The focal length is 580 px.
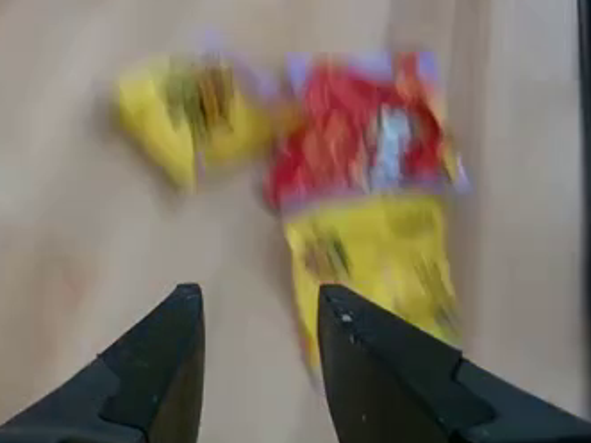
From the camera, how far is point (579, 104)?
1.273 ft

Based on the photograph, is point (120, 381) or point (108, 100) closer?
point (120, 381)

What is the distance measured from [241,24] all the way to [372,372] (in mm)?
247

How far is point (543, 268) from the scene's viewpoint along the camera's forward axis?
0.316 m

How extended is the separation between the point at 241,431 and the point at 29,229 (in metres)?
0.109

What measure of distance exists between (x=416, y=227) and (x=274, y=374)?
92mm

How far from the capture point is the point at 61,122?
228mm

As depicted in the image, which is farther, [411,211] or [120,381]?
[411,211]

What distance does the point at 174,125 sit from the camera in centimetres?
22.4

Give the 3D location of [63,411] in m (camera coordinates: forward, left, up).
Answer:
(0.059, 0.025, -0.020)

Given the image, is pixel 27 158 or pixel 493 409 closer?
pixel 493 409

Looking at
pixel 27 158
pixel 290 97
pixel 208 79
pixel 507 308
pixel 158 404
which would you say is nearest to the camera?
pixel 158 404

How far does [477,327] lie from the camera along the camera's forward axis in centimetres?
28.1

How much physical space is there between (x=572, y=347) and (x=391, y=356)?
257 mm

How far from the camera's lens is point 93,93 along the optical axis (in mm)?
239

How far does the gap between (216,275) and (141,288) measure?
1.24 inches

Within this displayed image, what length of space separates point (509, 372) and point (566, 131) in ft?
0.547

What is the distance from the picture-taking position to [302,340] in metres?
0.238

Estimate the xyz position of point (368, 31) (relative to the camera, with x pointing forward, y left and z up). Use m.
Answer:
(0.331, -0.040, 0.107)

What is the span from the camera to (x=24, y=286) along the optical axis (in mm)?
197

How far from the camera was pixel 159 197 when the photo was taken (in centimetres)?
23.5

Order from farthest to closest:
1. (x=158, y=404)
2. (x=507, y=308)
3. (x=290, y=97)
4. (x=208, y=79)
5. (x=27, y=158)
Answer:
(x=507, y=308)
(x=290, y=97)
(x=208, y=79)
(x=27, y=158)
(x=158, y=404)

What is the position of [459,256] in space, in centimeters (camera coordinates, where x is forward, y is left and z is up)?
(29.4, -7.7, -1.7)
